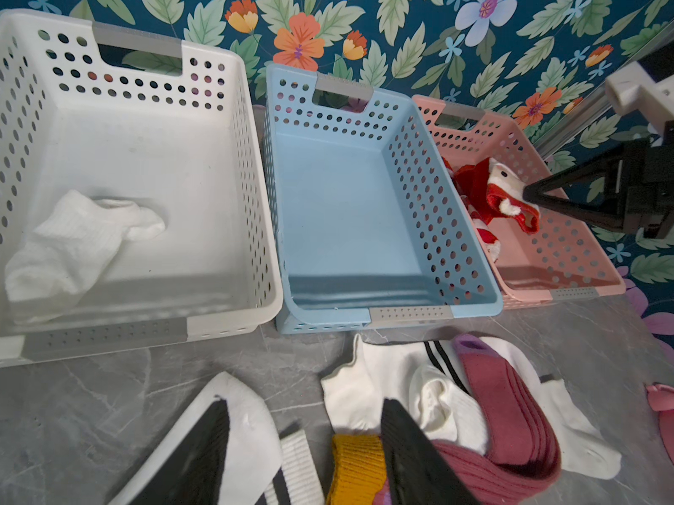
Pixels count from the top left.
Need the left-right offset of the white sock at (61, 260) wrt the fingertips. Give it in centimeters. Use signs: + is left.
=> 18.5
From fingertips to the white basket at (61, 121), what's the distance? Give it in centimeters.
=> 38.6
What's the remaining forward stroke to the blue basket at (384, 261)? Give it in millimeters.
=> 248
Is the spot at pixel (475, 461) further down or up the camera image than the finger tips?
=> Down.
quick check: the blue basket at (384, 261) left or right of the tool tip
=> right
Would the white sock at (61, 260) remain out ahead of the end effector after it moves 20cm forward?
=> No.
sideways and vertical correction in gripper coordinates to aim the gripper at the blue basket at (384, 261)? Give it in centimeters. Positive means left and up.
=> [-9.2, -8.0]
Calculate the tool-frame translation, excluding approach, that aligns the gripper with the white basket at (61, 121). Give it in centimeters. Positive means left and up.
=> [26.8, 7.0]
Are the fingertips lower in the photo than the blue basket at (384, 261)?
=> Yes.
